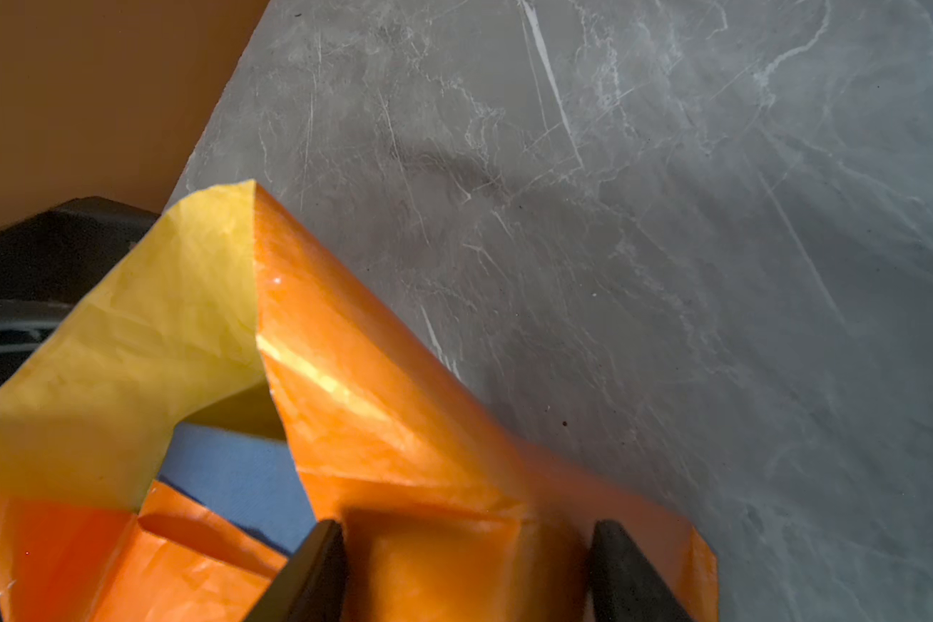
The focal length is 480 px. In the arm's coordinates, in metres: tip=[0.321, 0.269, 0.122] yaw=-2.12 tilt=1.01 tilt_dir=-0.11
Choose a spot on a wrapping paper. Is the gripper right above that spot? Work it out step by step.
Wrapping paper: pixel (441, 558)
Where the gripper would land: (469, 547)
Error right in the image ~ 0.007 m (as if seen from straight overhead; perspective puts the point's pixel left of the landing spot)
Error up in the image ~ 0.001 m
Image right, in the arm's axes = (cos(yaw), sin(yaw)) = (cos(-2.12), sin(-2.12)) = (-0.522, -0.853)
Image up, in the arm's axes = (-sin(yaw), cos(yaw)) = (0.853, -0.522)
Move = error right * image right + error up * image up = 0.007 * (-0.522, -0.853) + 0.001 * (0.853, -0.522) = (-0.003, -0.006) m
Target = tip + move = (0.321, 0.269) + (-0.003, -0.006) = (0.318, 0.263) m
Distance to move = sqrt((-0.003)**2 + (-0.006)**2) = 0.007 m
Lined up (within 0.02 m)? 0.007 < 0.02, so yes
